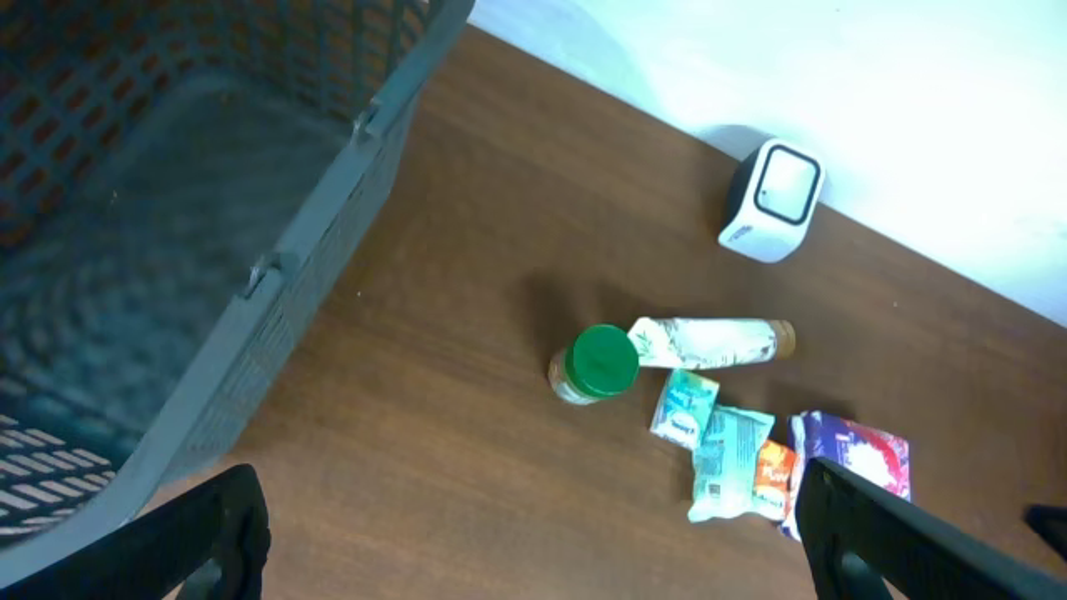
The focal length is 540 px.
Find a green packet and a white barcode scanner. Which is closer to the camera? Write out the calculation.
Green packet: at (691, 390), depth ≈ 57.8 cm
White barcode scanner: at (776, 184), depth ≈ 64.3 cm
Compare the depths: 57.8 < 64.3
Closer to the camera: green packet
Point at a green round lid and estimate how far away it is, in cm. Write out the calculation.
Pixel: (602, 355)
Edges: (601, 325), (601, 397)
Span in the image = 397 − 325 = 72 px
Physical span ≈ 6.7 cm
Depth = focal length × physical span / span in the image = 540 × 6.7 / 72 = 50.2 cm
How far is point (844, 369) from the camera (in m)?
0.68
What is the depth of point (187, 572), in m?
0.08
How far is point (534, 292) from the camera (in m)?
0.60
